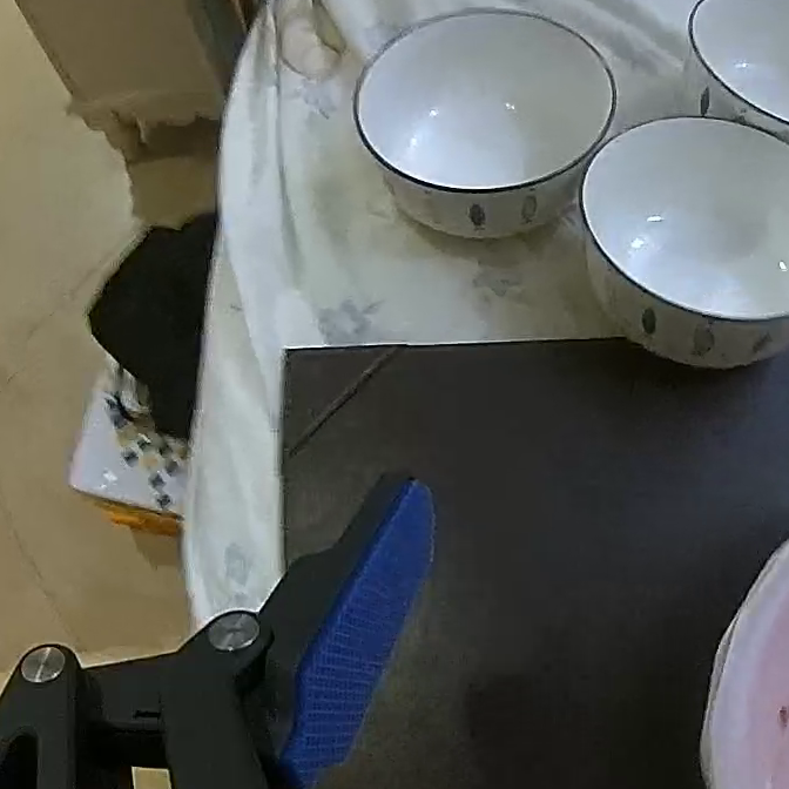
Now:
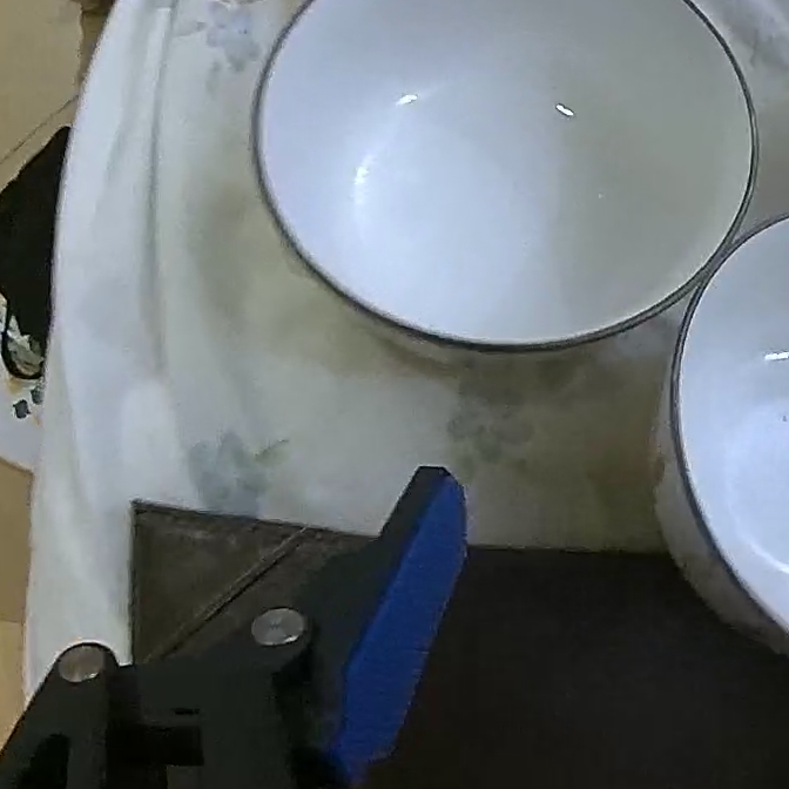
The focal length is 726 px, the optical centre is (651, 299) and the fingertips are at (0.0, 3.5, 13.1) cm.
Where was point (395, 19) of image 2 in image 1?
[417, 70]
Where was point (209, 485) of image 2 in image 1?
[333, 333]
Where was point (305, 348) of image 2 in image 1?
[388, 251]
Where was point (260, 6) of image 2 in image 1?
[330, 82]
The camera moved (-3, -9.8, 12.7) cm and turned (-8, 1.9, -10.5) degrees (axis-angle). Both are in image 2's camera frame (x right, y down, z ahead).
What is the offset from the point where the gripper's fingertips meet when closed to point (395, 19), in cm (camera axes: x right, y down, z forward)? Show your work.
Match in image 1: (417, 70)
Lens distortion: too large to triangulate
Depth ≈ 16.1 cm
Right of the camera ≈ -6.3 cm
Down from the camera ≈ -6.9 cm
Offset = (right, down, depth) - fingertips = (-6.3, -6.9, 16.1) - (0.0, 3.5, 13.1) = (-6.3, -10.4, 3.0) cm
Would the fingertips close on that exact spot? no
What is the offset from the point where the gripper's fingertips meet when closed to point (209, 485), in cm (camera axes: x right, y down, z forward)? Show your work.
Match in image 1: (333, 333)
Lens distortion: too large to triangulate
Depth ≈ 15.4 cm
Right of the camera ≈ -11.2 cm
Down from the camera ≈ 4.7 cm
Offset = (right, down, depth) - fingertips = (-11.2, 4.7, 15.4) - (0.0, 3.5, 13.1) = (-11.2, 1.2, 2.3) cm
Would the fingertips close on that exact spot? no
